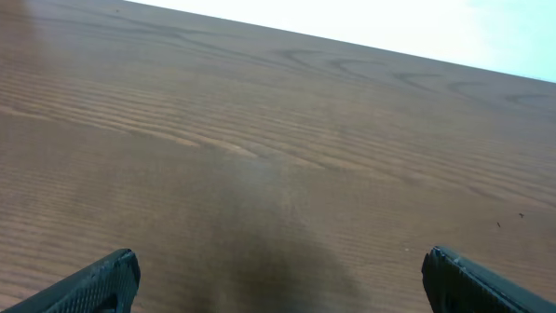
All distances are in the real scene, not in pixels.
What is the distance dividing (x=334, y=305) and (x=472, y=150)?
0.29 m

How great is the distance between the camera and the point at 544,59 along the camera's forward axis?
560 millimetres

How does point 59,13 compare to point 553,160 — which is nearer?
point 553,160

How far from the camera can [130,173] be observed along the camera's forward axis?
0.28m

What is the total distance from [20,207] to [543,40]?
31.12 inches

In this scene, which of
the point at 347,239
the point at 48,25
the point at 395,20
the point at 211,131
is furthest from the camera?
the point at 395,20

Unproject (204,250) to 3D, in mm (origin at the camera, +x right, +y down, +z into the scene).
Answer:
(-58, 74, 240)

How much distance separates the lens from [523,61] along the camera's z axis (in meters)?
0.57

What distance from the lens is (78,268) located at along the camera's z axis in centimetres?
21.7

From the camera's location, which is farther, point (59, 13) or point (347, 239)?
point (59, 13)

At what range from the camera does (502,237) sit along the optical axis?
291 mm

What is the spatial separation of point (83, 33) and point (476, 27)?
0.66 metres

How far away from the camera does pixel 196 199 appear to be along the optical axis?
27.3 centimetres

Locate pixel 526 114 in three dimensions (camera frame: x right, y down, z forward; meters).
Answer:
(0.402, -0.069, 0.478)

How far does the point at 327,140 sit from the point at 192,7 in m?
0.40

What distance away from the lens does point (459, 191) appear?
0.33m

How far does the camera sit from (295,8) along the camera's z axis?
55.1cm

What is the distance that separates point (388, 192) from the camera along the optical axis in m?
0.31

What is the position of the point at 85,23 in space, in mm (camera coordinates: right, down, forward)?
(-306, -211, 480)

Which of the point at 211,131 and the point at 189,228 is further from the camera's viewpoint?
the point at 211,131

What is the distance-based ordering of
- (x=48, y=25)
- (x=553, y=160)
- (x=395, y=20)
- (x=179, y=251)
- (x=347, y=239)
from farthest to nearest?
(x=395, y=20), (x=48, y=25), (x=553, y=160), (x=347, y=239), (x=179, y=251)

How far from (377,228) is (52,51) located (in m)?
0.47

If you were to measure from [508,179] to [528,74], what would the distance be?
0.37 metres
